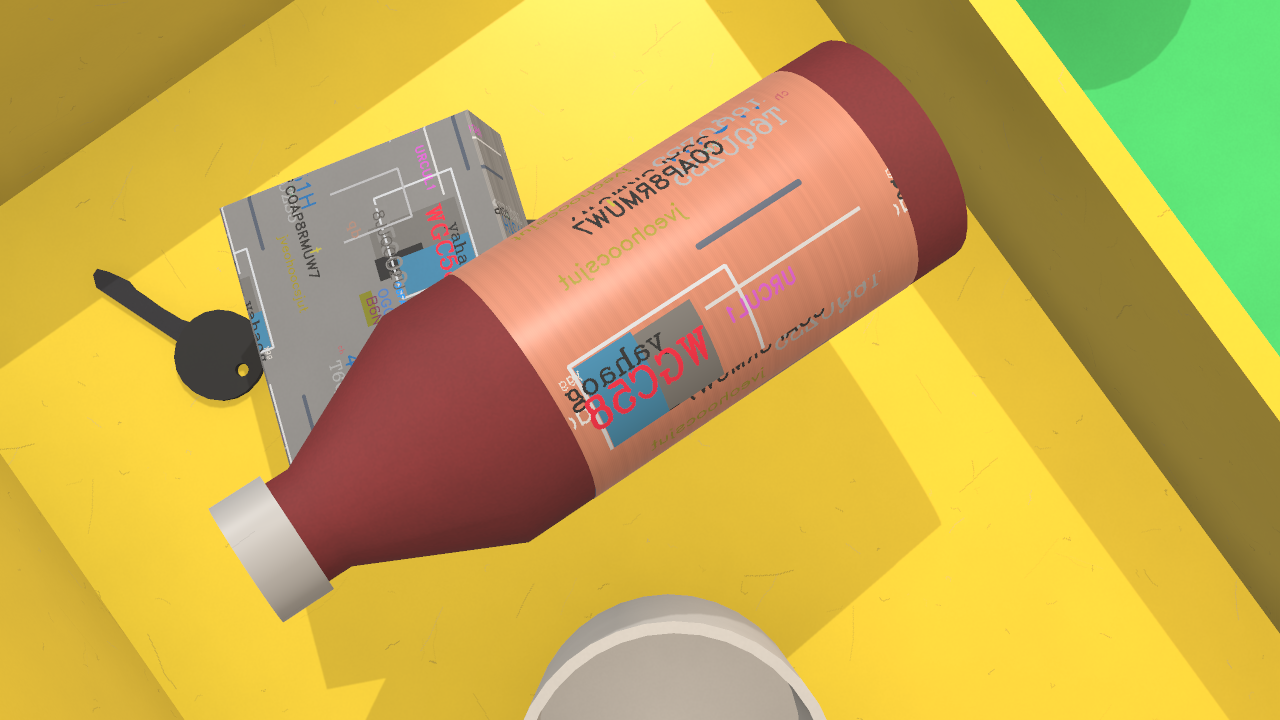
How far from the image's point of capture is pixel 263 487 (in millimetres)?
359

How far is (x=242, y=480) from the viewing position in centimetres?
50.0

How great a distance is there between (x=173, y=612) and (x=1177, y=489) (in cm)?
30.4

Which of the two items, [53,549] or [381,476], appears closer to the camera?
[381,476]

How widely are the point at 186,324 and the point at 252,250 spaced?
7.5cm

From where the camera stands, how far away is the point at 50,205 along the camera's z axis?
50.5 cm

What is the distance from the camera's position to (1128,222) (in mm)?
390

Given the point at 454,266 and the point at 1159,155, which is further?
the point at 1159,155

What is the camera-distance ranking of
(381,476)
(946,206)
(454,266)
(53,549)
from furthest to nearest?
1. (53,549)
2. (454,266)
3. (946,206)
4. (381,476)

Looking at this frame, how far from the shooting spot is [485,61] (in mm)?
508

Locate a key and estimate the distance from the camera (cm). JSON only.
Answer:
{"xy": [198, 342], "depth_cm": 49.9}

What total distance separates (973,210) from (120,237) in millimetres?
259

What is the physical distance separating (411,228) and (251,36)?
0.399ft

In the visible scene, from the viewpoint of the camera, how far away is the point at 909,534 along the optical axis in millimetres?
499

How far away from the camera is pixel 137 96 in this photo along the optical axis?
49.7 cm

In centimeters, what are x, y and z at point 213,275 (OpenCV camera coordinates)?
(-13.0, -2.6, 50.4)

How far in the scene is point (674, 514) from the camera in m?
0.500

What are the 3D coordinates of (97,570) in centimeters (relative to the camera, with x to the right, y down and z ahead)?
(-16.3, 6.3, 49.9)
